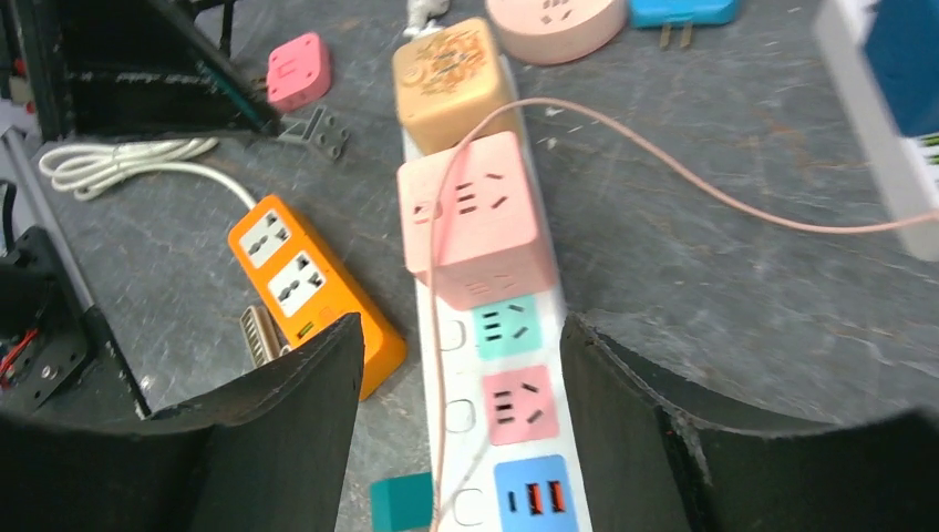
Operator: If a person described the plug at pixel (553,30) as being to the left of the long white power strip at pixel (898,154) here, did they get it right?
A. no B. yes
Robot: B
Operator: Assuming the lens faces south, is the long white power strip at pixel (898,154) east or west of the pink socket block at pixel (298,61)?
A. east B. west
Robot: B
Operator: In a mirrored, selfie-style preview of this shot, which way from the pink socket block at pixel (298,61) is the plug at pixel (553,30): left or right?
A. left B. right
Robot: A
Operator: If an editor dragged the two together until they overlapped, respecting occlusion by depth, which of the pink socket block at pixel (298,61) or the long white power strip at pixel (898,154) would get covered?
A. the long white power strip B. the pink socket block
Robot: B
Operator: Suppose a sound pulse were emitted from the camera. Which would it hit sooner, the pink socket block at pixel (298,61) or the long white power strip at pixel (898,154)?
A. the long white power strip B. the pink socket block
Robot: A
